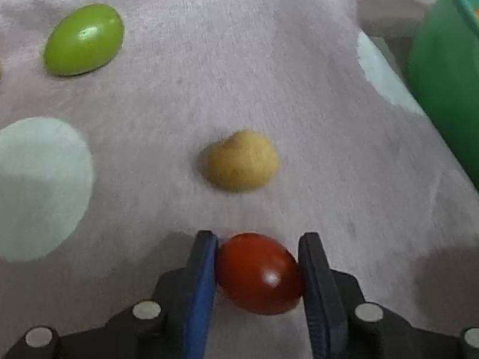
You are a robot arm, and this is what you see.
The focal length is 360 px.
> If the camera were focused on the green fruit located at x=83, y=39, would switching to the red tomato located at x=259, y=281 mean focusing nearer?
Yes
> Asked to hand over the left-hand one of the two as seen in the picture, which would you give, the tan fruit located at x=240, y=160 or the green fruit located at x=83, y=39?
The green fruit
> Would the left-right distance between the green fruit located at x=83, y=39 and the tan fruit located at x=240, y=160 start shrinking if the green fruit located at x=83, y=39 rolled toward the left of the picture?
No
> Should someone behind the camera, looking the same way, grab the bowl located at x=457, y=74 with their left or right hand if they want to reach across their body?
Left
